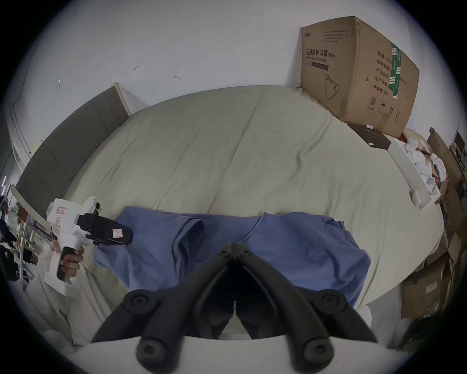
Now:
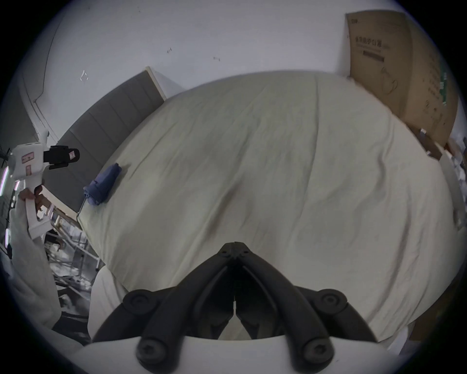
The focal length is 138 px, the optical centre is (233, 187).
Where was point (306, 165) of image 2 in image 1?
[223, 169]
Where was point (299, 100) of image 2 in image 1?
[236, 115]
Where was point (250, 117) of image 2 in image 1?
[191, 133]
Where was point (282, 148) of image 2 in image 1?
[208, 158]
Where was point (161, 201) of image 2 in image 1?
[119, 205]
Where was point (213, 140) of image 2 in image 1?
[159, 155]
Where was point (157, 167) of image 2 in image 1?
[118, 179]
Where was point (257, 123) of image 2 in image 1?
[195, 138]
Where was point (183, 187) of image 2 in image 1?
[134, 193]
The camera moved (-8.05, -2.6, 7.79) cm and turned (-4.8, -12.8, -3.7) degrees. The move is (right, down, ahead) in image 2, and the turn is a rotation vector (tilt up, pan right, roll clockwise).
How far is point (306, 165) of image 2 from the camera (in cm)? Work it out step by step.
Match in image 1: (223, 169)
Lens distortion: too large to triangulate
Estimated depth ≈ 22.2 cm
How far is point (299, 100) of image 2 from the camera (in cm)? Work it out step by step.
Match in image 1: (236, 115)
Lens distortion: too large to triangulate
Estimated depth ≈ 35.6 cm
